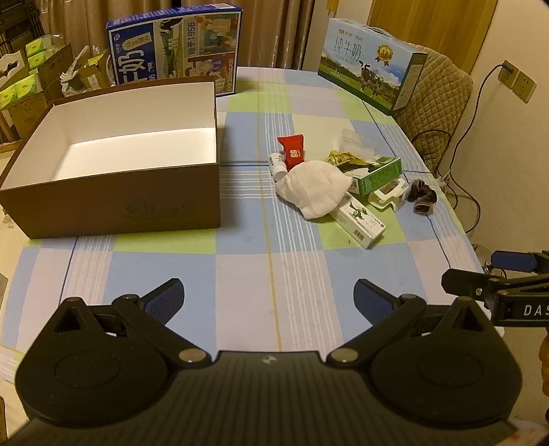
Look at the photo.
Seen from the camera, the open brown box @ (112,202) lies at a depth of 10.6 in.
The white cloth @ (315,191) appears at a camera distance of 14.0 in.
The estimated depth of the table @ (268,269) from the camera is 12.8 in.
By my estimate, the spot at (68,160) is 15.3 in from the camera.
The 3D distance between the open brown box @ (112,202) and the white cloth @ (315,191) comes to 10.6 in.
The image puts the spot at (171,137) at a depth of 17.9 in.
The spot at (225,96) appears at a camera distance of 22.4 in.
